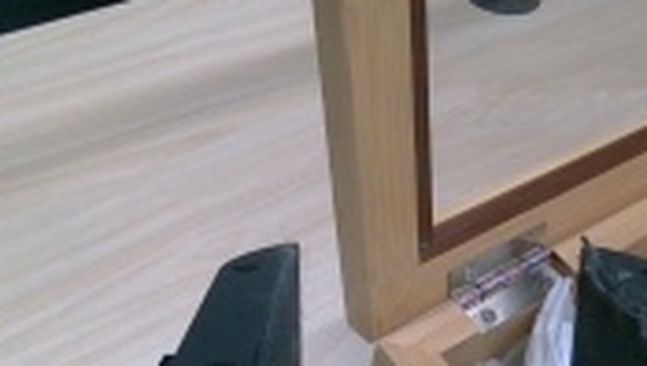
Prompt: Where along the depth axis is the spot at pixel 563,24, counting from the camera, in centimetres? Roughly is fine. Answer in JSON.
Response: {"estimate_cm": 22}

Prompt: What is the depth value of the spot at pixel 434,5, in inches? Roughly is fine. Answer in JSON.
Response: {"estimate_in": 8}

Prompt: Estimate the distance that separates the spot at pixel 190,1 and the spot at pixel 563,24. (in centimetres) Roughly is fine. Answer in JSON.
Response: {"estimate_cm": 27}

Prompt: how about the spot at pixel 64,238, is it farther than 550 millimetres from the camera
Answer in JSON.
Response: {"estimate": false}

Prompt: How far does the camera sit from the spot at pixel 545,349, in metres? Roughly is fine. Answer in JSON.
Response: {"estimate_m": 0.21}

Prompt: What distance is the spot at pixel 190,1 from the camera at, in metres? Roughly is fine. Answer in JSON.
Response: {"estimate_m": 0.45}

